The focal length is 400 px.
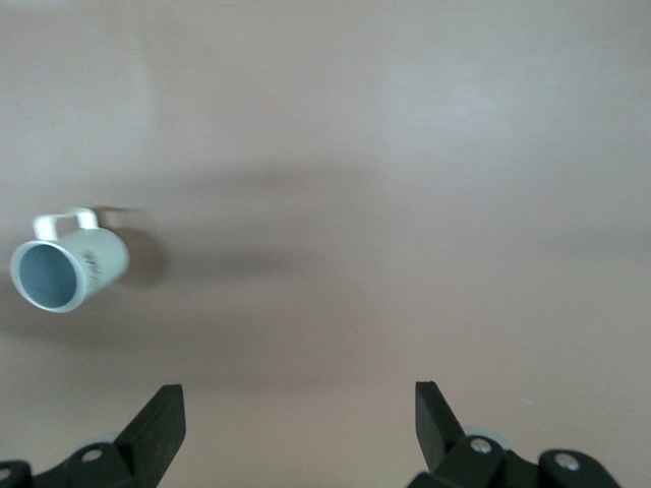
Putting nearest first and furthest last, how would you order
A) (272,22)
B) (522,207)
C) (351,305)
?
(272,22), (522,207), (351,305)

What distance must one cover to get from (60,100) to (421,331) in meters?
0.549

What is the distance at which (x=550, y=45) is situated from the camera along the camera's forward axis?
0.425 metres

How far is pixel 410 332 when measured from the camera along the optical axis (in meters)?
0.529

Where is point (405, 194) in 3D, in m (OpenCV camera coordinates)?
(0.094, -0.062, 0.482)

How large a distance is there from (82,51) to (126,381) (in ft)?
1.497

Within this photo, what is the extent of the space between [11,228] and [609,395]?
84.9cm

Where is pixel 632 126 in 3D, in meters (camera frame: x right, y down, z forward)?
(0.343, -0.134, 0.439)

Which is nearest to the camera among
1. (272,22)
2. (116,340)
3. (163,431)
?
(163,431)

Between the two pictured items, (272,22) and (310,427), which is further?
(310,427)

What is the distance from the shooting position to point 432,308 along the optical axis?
51.7 cm

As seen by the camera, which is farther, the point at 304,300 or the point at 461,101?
the point at 304,300

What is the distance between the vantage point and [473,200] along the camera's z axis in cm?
47.6

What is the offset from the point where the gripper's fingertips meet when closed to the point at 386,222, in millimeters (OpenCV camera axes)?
(83, -89, 329)

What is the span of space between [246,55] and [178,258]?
10.73 inches

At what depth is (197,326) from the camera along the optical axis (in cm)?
55.6

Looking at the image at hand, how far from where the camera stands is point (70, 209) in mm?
522

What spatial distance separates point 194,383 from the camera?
581 mm

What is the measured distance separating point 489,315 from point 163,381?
0.476 m

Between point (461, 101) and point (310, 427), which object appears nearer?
point (461, 101)

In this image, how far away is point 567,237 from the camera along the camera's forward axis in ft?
1.566

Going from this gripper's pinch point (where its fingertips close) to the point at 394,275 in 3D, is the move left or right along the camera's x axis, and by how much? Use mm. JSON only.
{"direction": "right", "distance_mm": 96}

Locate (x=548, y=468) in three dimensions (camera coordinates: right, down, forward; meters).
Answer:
(0.053, 0.054, 0.094)

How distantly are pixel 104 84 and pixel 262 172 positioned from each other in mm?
221

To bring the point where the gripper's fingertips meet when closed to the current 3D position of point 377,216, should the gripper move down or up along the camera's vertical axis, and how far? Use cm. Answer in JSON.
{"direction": "up", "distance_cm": 9.7}

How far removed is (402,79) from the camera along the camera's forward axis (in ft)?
1.468

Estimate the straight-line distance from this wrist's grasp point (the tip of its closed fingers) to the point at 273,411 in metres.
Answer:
0.463
